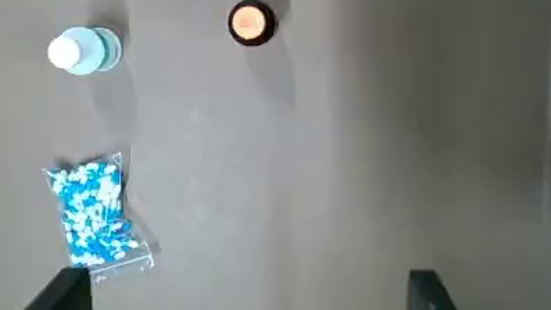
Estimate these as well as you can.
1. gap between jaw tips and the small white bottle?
The small white bottle is 397 mm away.
